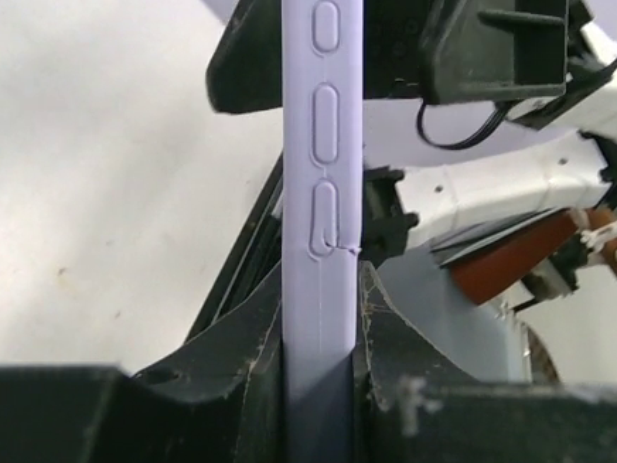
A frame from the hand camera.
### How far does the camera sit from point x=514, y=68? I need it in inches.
Maybe 6.9 inches.

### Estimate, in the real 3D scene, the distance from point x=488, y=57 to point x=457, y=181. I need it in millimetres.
Straight line: 340 millimetres.

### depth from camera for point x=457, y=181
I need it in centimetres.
Approximately 48.8 centimetres.

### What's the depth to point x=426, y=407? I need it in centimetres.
Maybe 3.3 centimetres.

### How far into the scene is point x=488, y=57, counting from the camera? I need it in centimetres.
That's 15.8 centimetres.

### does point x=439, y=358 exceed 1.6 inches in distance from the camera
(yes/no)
yes

